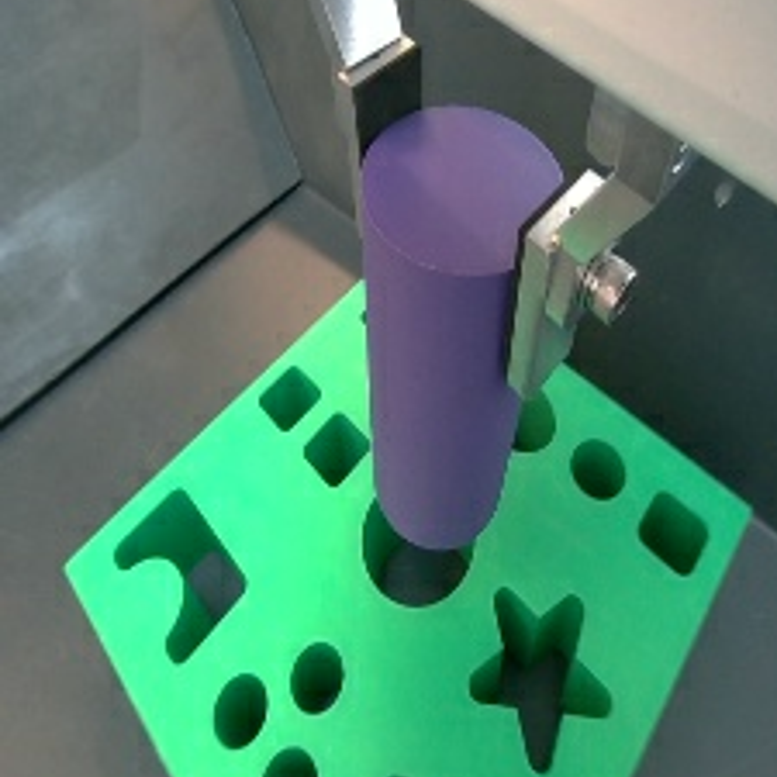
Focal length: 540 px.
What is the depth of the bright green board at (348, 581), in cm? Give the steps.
Actual span ≈ 24.5 cm
Edges: (145, 488), (654, 721)
Apparent span = √((654 - 145)² + (721 - 488)²) = 560 px
Depth = focal length × actual span / apparent span = 540 × 24.5 / 560 = 23.6 cm
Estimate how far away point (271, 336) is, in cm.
38.6
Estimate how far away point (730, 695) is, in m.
0.26
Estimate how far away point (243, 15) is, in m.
0.45
